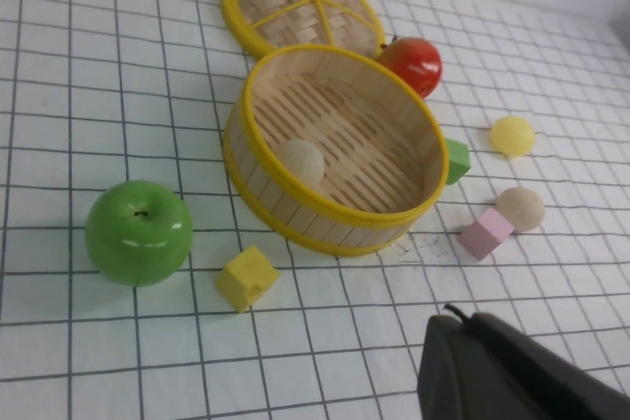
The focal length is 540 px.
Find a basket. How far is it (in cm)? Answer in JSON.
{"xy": [324, 97], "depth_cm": 60.4}
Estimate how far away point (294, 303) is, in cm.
47.4
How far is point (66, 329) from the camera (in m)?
0.394
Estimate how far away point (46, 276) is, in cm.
41.1
